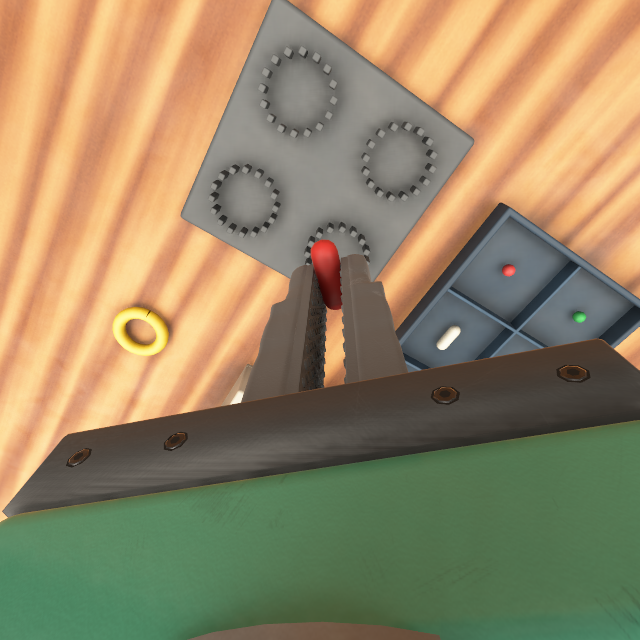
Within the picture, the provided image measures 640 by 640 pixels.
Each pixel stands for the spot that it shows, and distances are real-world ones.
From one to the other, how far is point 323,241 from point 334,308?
0.031 metres

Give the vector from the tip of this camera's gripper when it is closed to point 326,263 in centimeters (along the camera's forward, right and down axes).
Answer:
(-1.7, -0.3, -0.7)

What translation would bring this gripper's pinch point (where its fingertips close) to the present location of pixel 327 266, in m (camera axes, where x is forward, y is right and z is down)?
(-0.016, -0.003, -0.006)

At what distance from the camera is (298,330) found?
0.126 metres

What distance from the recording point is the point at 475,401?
0.064m

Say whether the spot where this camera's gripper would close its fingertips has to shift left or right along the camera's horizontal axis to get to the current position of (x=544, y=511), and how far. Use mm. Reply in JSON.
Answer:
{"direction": "right", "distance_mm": 20}

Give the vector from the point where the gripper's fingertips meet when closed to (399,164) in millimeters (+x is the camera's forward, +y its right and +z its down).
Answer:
(130, 58, -108)

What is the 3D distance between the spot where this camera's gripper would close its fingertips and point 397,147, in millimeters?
180

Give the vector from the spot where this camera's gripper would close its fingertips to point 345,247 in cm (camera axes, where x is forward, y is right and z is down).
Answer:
(16.3, 1.6, -4.7)

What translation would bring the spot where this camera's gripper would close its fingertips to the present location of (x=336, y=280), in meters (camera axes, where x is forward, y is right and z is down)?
(-0.013, 0.001, 0.000)

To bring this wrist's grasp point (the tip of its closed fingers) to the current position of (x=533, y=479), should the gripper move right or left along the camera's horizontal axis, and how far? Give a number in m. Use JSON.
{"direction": "right", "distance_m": 0.021}

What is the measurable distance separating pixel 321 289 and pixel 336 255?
17mm

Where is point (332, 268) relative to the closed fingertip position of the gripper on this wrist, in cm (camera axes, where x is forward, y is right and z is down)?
(-1.6, -0.1, -0.5)

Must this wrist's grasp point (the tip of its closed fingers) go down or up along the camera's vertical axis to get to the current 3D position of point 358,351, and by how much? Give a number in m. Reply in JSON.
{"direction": "down", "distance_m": 0.026}

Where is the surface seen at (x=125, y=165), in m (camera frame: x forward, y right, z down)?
(0.328, -0.163, -0.130)

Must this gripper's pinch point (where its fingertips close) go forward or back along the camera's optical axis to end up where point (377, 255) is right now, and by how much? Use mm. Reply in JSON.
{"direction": "forward", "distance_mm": 166}

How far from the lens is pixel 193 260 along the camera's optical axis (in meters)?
0.366

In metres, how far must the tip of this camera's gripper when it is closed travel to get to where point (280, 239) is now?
0.175

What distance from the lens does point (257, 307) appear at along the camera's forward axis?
388mm
